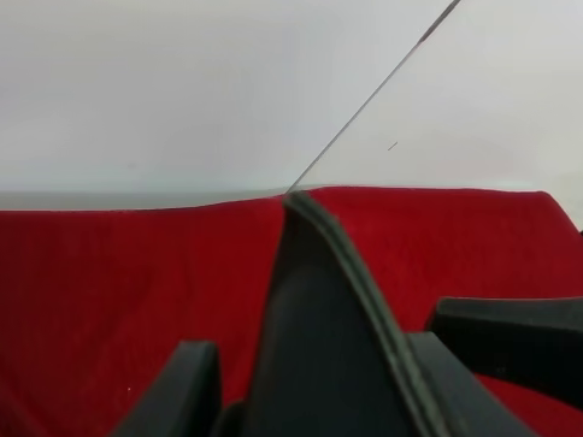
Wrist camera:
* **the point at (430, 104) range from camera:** 0.54 meters.
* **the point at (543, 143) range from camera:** 0.67 meters.
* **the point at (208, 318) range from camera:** 0.46 meters.
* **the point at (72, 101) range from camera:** 0.40 meters.
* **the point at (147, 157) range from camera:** 0.46 meters.
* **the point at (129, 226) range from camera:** 0.47 meters.
